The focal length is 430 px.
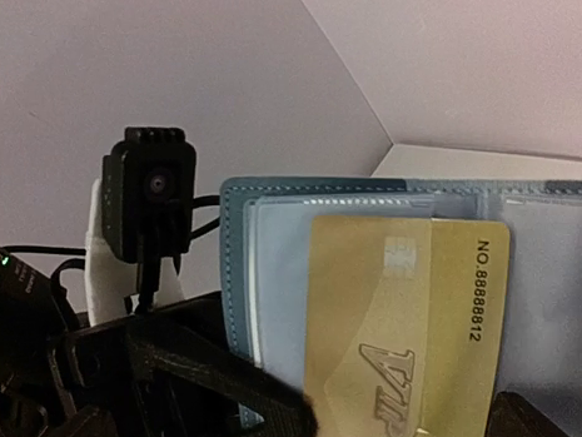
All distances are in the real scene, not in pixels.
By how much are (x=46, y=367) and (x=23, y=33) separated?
41.2 cm

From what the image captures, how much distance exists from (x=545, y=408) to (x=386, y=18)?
1.911 ft

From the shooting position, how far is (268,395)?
12.5 cm

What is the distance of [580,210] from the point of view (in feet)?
0.262

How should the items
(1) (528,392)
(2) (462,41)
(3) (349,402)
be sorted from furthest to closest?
(2) (462,41)
(3) (349,402)
(1) (528,392)

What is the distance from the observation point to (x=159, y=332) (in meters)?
0.156

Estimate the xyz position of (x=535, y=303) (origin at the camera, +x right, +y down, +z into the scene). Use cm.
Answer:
(5.5, 1.9, 8.5)

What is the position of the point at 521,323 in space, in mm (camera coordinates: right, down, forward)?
(53, 24, 87)

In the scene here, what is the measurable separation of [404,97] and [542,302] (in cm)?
63.7

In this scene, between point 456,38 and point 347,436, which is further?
point 456,38

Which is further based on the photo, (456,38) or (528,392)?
(456,38)

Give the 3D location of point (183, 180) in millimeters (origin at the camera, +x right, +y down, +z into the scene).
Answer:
(-46, -16, 178)

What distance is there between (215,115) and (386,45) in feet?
0.902

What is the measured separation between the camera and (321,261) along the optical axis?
115mm

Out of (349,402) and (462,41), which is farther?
(462,41)

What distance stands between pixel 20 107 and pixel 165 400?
436 mm

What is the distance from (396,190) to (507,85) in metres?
0.510

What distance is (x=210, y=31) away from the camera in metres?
0.563

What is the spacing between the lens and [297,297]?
0.121 meters

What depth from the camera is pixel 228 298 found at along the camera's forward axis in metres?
0.143

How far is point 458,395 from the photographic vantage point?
0.091m

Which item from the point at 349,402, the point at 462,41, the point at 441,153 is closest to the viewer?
the point at 349,402

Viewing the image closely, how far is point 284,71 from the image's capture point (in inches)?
25.52
